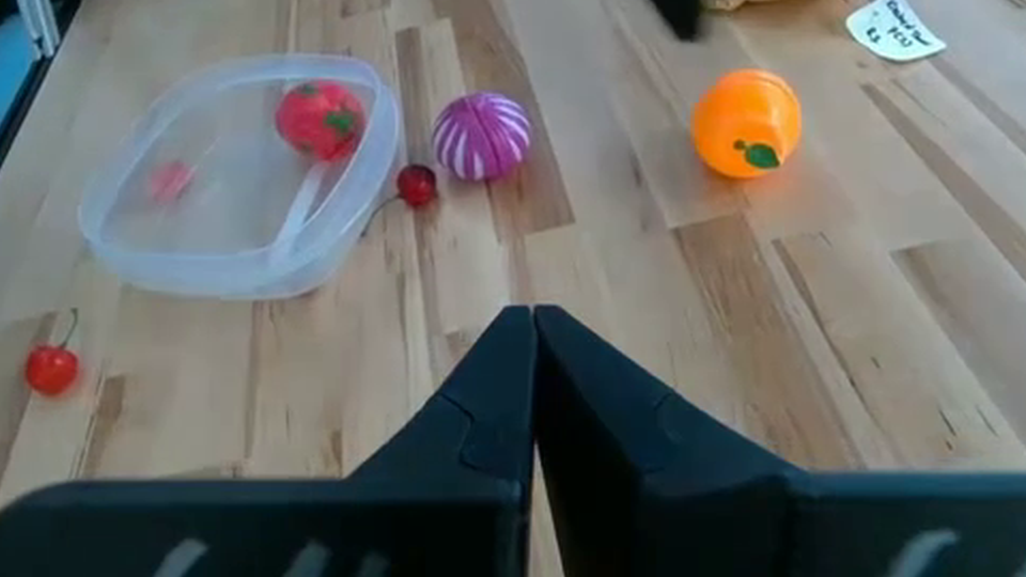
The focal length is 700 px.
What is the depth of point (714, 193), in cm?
37.0
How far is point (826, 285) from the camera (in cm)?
32.1
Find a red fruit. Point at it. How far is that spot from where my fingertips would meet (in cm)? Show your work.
Where the fingertips would meet: pixel (539, 334), depth ~ 10.9 cm
Red fruit: pixel (319, 116), depth ~ 42.4 cm
Ahead = object depth - fingertip depth = 42.4 - 10.9 = 31.5 cm
Right of the fingertips ~ -10.3 cm
Down from the fingertips ~ -7.9 cm
Total distance = sqrt(ahead**2 + right**2 + down**2) = sqrt(31.5**2 + (-10.3)**2 + (-7.9)**2) = 34.1 cm
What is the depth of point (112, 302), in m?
0.40
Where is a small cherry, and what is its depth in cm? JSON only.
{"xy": [54, 364], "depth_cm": 36.3}
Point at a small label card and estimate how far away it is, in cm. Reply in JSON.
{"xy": [883, 24], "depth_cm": 42.9}
